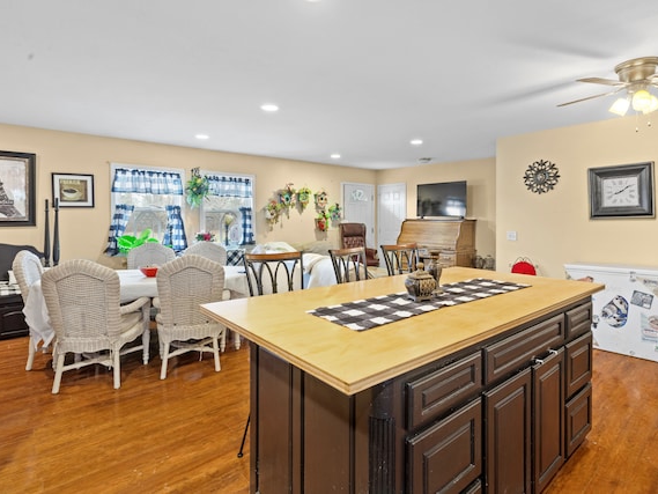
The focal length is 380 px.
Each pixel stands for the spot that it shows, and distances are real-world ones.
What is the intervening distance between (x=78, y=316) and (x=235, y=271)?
1.51 m

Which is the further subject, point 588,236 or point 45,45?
point 588,236

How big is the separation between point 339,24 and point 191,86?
61.4 inches

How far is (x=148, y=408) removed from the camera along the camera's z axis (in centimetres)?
264

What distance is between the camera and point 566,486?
1.84 meters

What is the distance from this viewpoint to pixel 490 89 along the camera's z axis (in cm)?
317

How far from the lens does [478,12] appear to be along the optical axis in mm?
2027

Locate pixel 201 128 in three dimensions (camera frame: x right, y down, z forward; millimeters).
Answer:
(-1527, -1420, 4579)

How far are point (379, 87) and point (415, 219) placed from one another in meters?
4.37

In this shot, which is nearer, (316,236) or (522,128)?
(522,128)

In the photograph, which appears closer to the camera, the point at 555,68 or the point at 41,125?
the point at 555,68

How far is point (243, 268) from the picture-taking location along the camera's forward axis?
4.34 m

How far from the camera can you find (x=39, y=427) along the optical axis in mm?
2413

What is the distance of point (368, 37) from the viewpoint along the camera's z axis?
7.64 ft

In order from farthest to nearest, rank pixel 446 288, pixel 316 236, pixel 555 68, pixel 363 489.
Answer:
pixel 316 236
pixel 555 68
pixel 446 288
pixel 363 489

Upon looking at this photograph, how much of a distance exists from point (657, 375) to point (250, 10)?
4117mm

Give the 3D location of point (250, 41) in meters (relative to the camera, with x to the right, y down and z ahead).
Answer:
(-0.50, -1.30, 2.40)

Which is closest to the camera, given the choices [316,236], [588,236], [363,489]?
[363,489]

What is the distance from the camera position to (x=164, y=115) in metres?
4.00

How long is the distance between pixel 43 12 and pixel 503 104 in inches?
140

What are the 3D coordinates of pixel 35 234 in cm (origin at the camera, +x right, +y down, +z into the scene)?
(-354, -15, 465)

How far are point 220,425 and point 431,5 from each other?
275cm

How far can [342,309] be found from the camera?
66.0 inches
